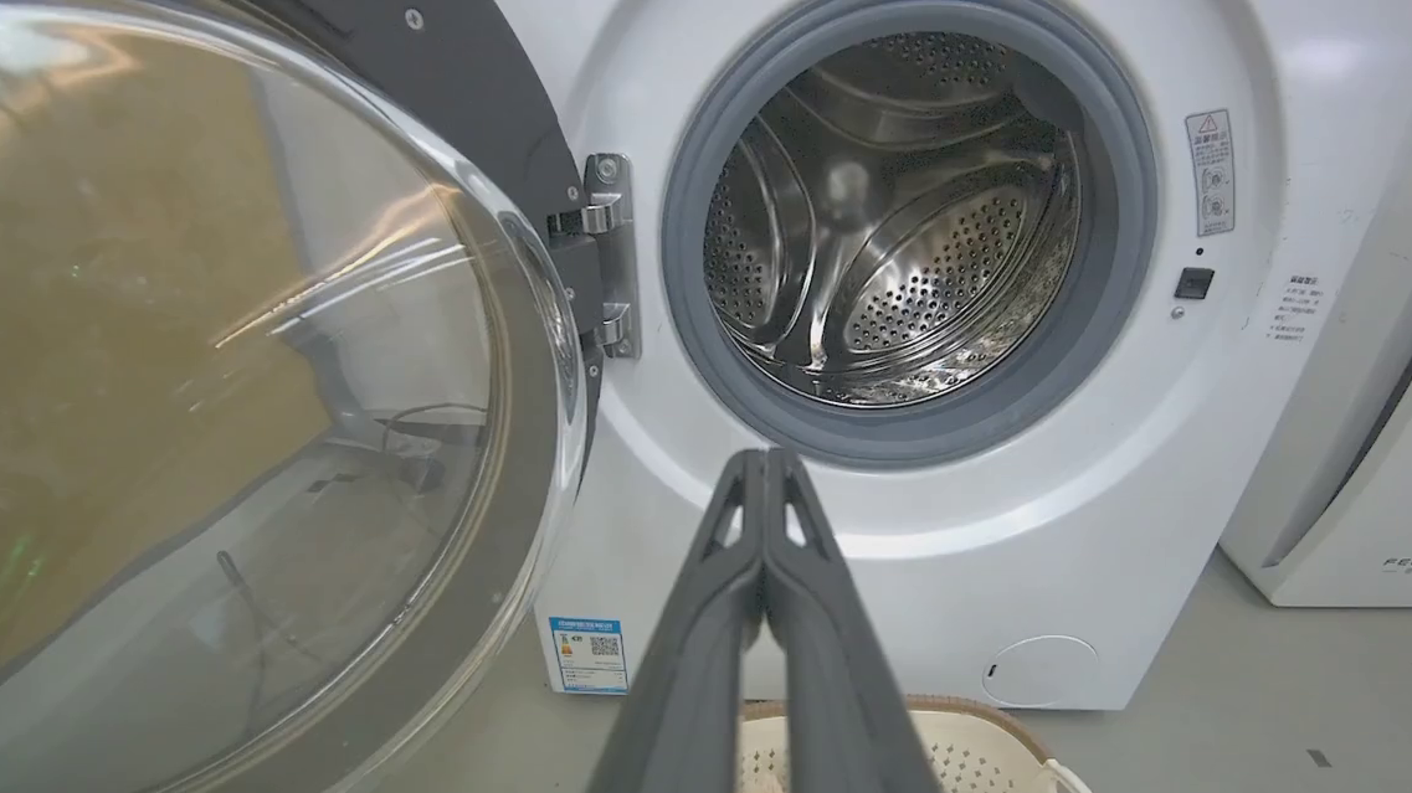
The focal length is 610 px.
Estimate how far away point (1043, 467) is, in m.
0.500
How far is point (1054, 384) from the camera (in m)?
0.464
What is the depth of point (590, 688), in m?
0.624
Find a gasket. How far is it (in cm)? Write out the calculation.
Position in the image: (697, 312)
Edges: (662, 234), (1154, 234)
Size in pixels = 1154 − 662 = 492 px
True size ≈ 33.7 cm
Depth = focal length × true size / size in pixels = 610 × 33.7 / 492 = 41.8 cm
